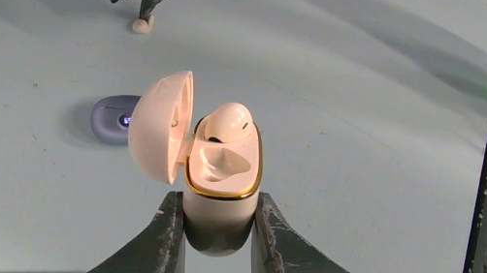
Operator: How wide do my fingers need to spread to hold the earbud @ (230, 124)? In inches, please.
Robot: 0.6 inches
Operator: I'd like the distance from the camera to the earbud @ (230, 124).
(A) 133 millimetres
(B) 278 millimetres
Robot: A
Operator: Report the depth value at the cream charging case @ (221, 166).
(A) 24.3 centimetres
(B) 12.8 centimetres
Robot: B
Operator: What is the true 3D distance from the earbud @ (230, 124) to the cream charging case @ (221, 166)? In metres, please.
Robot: 0.014 metres
